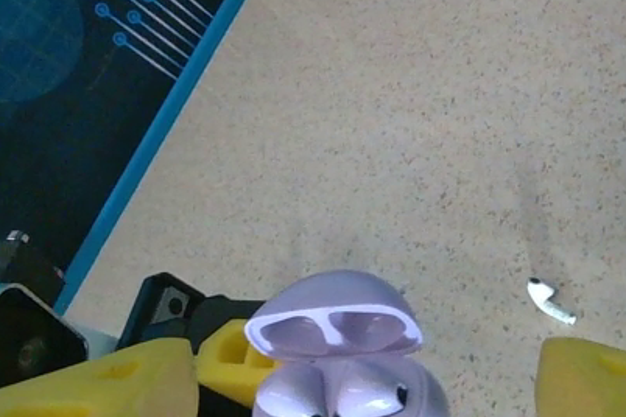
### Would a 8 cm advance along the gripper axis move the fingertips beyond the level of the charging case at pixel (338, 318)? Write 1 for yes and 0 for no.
1

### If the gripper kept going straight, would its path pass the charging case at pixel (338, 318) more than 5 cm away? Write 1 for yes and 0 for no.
0

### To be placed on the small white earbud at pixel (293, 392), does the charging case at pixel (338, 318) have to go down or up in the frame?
Down

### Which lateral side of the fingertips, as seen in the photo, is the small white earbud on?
Left

